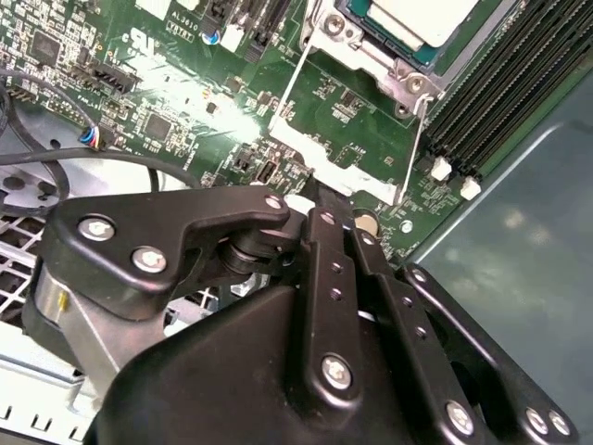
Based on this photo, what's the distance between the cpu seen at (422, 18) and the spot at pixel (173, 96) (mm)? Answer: 119 millimeters
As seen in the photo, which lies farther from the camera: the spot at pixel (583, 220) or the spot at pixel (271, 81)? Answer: the spot at pixel (271, 81)
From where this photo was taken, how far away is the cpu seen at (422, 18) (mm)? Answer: 153 millimeters
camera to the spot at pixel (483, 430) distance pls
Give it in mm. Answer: 66 millimeters
